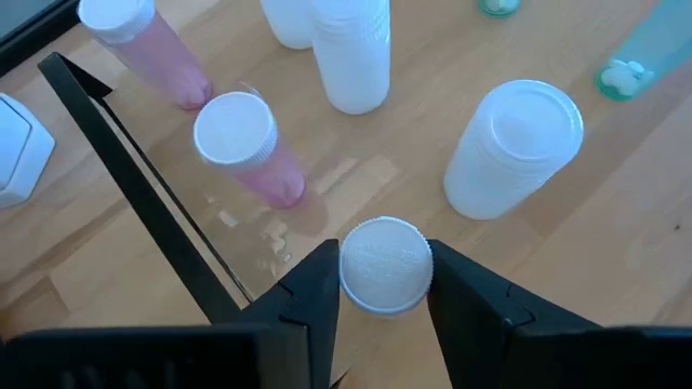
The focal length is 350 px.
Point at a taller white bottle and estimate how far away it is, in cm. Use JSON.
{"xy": [351, 49], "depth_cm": 13.6}
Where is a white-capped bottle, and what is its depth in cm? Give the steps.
Location: (386, 265)
Edge pixels: (386, 216), (386, 314)
Size in the image = 314 - 216 = 98 px
Real size: about 2.7 cm
Distance from the camera = focal length * real size / size in the image = 350 * 2.7 / 98 = 9.6 cm
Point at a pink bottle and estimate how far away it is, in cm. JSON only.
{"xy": [251, 149], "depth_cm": 11.1}
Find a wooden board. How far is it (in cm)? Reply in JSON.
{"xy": [606, 249], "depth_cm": 28.7}
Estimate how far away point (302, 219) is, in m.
0.165
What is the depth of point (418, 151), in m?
0.170
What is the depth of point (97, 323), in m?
0.303
